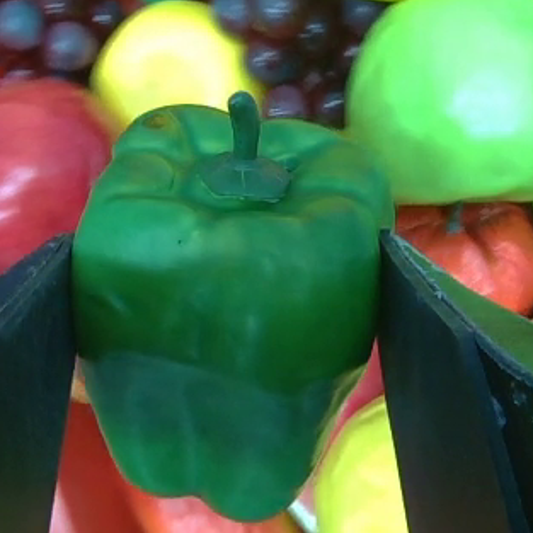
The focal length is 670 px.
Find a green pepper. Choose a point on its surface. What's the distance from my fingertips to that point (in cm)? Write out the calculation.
Where the fingertips would meet: at (228, 249), depth ~ 14.9 cm
Green pepper: at (227, 251), depth ~ 11.9 cm
Forward = object depth - fingertip depth = 11.9 - 14.9 = -3.0 cm
Right of the fingertips ~ 0.0 cm
Down from the fingertips ~ -0.3 cm
Total distance = sqrt(forward**2 + right**2 + down**2) = sqrt((-3.0)**2 + 0.0**2 + (-0.3)**2) = 3.0 cm
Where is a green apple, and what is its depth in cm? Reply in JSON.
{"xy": [469, 91], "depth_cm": 19.2}
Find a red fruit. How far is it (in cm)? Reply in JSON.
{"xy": [26, 150], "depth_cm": 21.6}
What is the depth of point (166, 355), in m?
0.124
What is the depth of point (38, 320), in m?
0.108
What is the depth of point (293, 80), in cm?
26.2
